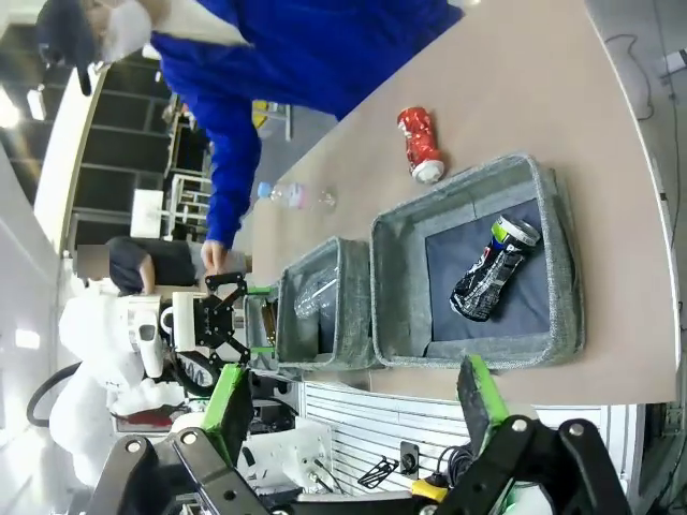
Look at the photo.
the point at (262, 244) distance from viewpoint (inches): 48.6
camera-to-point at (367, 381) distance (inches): 28.0
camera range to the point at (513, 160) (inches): 15.1
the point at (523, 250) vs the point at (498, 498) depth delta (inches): 13.1
